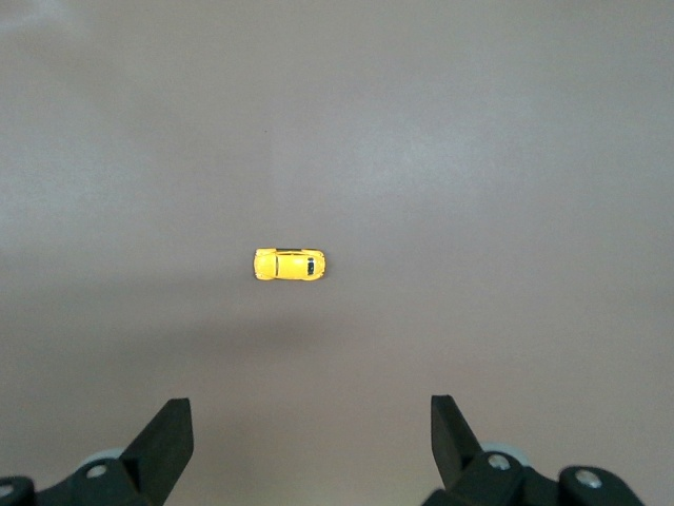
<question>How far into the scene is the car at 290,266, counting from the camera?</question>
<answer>approx. 59.0cm</answer>
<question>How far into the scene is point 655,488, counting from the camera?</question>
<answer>approx. 66.5cm</answer>
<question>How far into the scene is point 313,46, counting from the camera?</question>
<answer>approx. 59.2cm</answer>
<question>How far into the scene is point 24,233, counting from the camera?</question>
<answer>approx. 63.4cm</answer>
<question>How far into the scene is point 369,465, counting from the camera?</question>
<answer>approx. 67.0cm</answer>
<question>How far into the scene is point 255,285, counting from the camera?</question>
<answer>approx. 63.8cm</answer>
